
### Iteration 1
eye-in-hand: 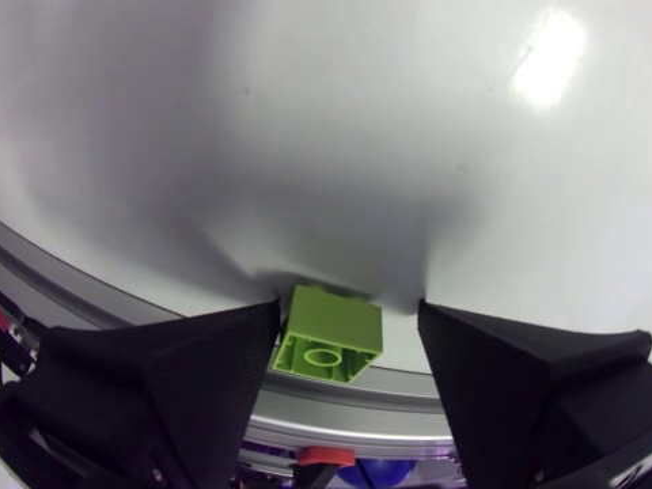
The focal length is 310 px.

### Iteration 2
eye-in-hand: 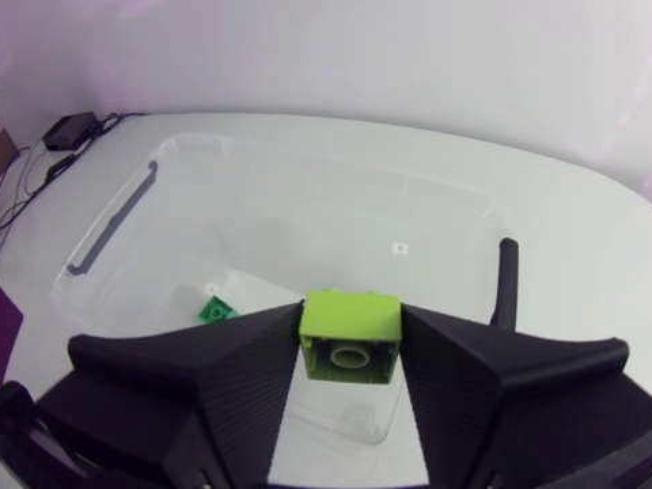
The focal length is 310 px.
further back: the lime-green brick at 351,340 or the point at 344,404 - The point at 344,404
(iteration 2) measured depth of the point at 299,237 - 272 millimeters
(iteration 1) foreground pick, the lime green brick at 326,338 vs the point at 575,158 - The point at 575,158
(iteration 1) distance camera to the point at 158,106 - 69 millimeters
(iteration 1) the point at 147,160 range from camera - 81 millimeters
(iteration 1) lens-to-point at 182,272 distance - 114 millimeters
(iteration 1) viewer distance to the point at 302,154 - 76 millimeters
